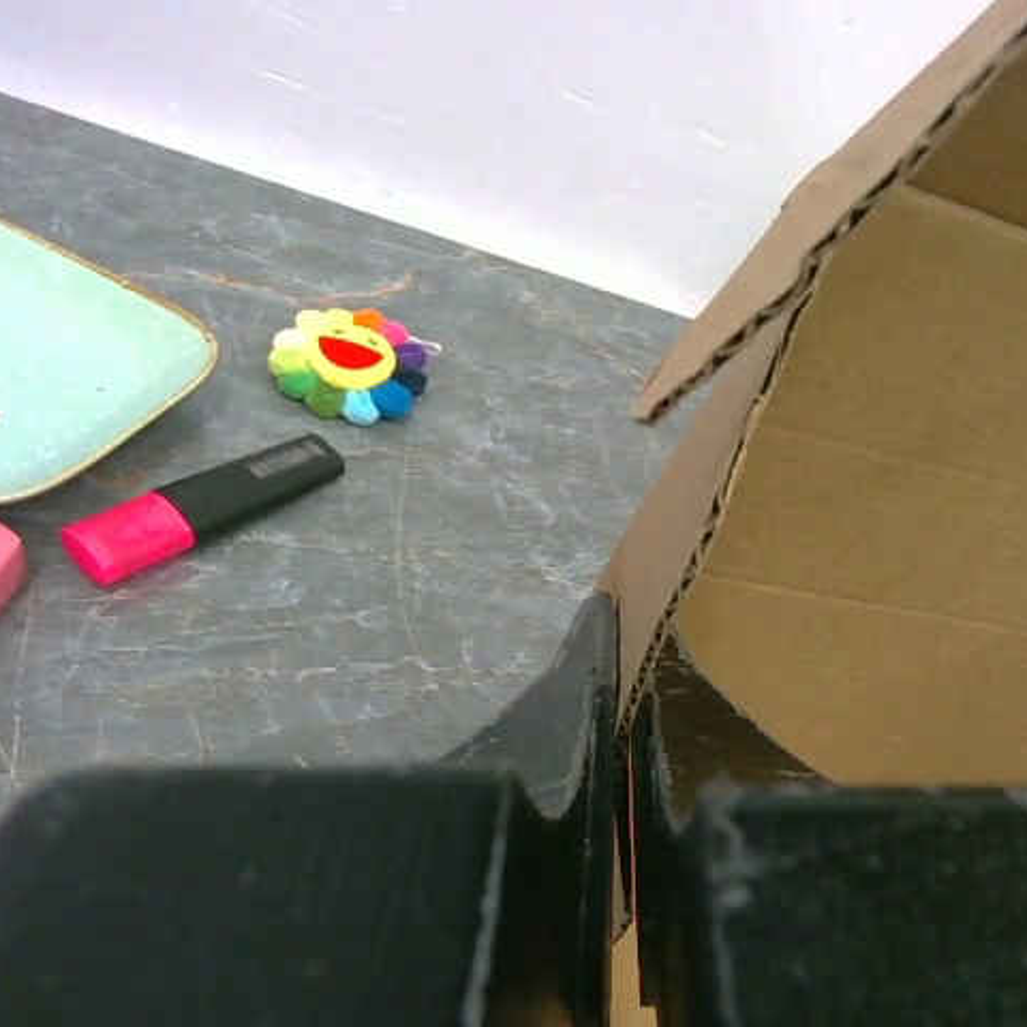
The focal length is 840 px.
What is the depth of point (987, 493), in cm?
15.5
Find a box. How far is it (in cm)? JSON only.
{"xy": [972, 529], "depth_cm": 16.1}
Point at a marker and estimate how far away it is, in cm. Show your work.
Position in the image: (172, 518)
Opposite edges: (73, 562), (337, 451)
Size in the image = sqrt((337 - 73)^2 + (562 - 451)^2) = 286 px
Actual size ≈ 10.5 cm
Distance from the camera = focal length * actual size / size in the image = 840 * 10.5 / 286 = 30.8 cm
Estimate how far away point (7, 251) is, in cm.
34.5
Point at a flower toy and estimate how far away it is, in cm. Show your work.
Position in the image: (354, 364)
Opposite edges: (274, 336), (423, 391)
Size in the image = sqrt((423 - 274)^2 + (391 - 336)^2) = 159 px
Actual size ≈ 7.1 cm
Distance from the camera = focal length * actual size / size in the image = 840 * 7.1 / 159 = 37.5 cm
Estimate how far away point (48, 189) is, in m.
0.42
